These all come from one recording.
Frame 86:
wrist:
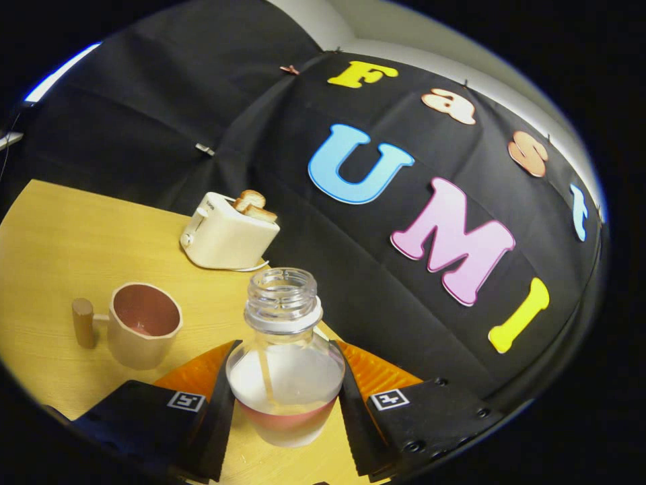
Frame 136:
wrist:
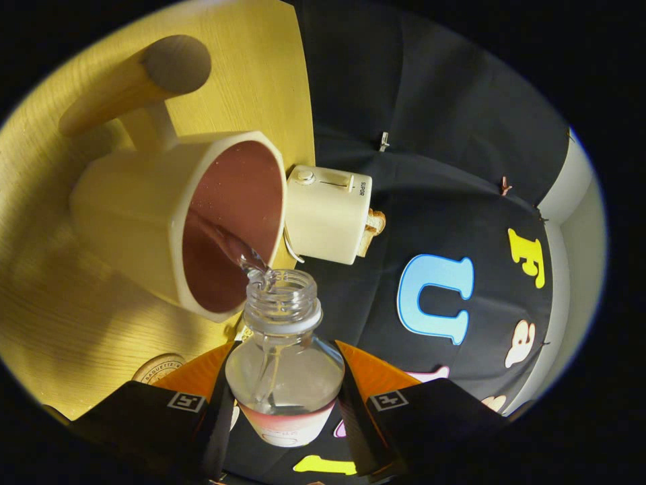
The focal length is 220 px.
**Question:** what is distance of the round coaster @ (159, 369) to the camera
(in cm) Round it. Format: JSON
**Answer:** {"result_cm": 14}

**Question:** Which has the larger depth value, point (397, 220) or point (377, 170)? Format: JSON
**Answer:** {"result": "point (377, 170)"}

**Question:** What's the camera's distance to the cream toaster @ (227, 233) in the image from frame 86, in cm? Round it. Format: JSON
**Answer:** {"result_cm": 42}

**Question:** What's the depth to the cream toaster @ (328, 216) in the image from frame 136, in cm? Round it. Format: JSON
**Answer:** {"result_cm": 37}

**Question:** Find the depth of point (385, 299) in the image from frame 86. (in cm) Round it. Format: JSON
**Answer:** {"result_cm": 60}

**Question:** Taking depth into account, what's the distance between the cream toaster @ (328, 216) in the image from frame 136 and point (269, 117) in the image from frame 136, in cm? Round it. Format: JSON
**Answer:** {"result_cm": 21}

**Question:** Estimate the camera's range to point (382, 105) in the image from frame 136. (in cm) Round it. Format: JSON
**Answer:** {"result_cm": 79}

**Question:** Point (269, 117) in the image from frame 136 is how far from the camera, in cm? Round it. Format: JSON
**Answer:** {"result_cm": 29}

